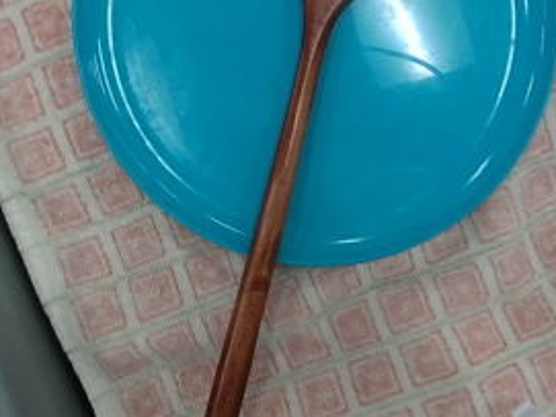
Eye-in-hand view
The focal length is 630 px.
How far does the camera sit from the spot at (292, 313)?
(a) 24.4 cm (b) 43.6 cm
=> a
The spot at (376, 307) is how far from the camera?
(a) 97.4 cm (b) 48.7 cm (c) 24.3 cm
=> c
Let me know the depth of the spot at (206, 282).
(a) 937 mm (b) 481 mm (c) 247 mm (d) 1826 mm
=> c
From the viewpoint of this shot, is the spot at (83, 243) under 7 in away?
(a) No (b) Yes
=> a
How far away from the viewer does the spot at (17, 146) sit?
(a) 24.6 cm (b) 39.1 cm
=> a
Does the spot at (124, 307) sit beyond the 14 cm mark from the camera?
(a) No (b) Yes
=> b
